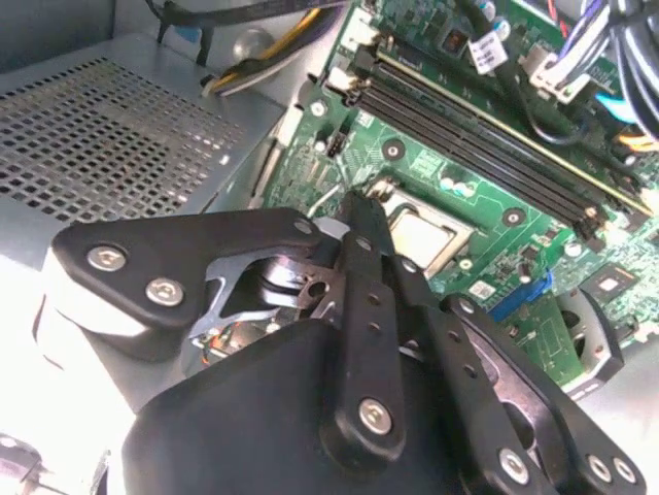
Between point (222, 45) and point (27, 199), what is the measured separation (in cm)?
13.3

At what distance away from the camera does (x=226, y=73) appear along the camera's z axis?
0.619 ft

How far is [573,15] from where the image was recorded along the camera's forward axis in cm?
16.3

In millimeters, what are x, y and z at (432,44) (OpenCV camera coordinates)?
(45, -87, 176)

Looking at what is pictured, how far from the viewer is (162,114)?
167 mm

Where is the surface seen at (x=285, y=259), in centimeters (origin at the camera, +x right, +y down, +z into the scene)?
(-1.1, 0.4, 10.9)

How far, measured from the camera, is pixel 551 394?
0.315ft

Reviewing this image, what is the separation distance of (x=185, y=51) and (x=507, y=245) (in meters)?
0.203

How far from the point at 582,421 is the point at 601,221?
0.137 metres

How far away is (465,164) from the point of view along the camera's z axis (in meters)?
0.201

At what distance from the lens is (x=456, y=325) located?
0.100 metres

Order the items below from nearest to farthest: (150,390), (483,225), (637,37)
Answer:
(150,390)
(637,37)
(483,225)

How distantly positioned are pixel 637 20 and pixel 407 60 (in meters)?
0.073

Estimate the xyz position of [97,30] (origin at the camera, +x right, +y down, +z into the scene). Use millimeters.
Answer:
(-117, -109, 205)

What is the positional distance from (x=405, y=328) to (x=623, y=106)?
11.9 centimetres

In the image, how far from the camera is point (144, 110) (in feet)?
0.539

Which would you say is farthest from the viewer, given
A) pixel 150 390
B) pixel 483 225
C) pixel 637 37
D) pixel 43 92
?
pixel 483 225

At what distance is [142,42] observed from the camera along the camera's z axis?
0.664 ft

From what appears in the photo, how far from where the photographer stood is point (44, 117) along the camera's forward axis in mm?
137

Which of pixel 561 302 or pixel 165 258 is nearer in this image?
pixel 165 258

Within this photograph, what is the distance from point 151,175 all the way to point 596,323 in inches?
7.99

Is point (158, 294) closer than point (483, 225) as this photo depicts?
Yes

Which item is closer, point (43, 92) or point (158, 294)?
point (158, 294)
